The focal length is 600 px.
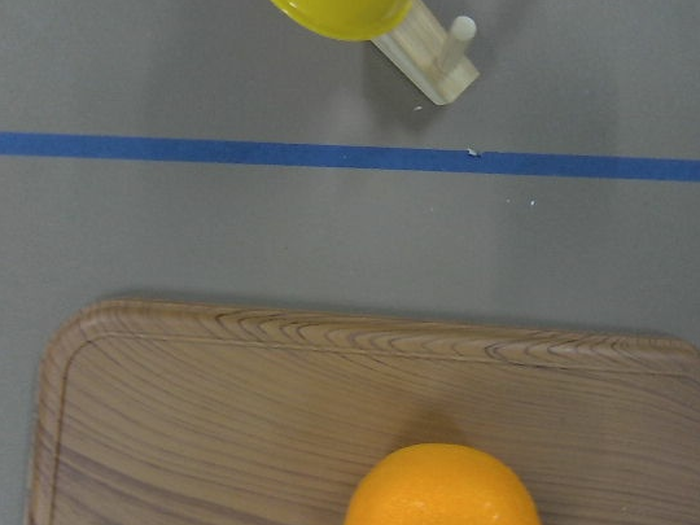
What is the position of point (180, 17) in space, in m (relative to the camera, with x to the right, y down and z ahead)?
(-0.075, -0.109, 0.267)

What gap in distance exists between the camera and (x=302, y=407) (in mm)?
256

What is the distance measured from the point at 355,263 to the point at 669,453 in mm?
161

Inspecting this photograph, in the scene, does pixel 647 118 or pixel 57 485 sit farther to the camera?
pixel 647 118

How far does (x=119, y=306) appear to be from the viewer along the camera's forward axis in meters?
0.259

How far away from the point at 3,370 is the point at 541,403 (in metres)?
0.233

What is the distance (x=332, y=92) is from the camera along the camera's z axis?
27.0 centimetres

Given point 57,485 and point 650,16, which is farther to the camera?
point 650,16

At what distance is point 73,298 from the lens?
0.268 metres

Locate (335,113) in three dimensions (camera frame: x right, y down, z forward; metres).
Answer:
(-0.007, -0.067, 0.270)

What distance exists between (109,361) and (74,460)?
0.142ft

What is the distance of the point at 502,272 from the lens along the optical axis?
27.3 centimetres

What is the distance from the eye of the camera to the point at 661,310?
0.275 metres

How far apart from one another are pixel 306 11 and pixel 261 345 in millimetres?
133

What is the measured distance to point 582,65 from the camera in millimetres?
273

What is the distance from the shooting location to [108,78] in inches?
10.52

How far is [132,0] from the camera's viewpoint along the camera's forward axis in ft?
0.876

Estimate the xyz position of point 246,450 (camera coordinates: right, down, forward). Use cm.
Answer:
(-4.3, 7.9, 25.5)

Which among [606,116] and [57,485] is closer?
[57,485]

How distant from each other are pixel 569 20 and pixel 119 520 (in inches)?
11.61

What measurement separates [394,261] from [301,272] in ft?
0.139
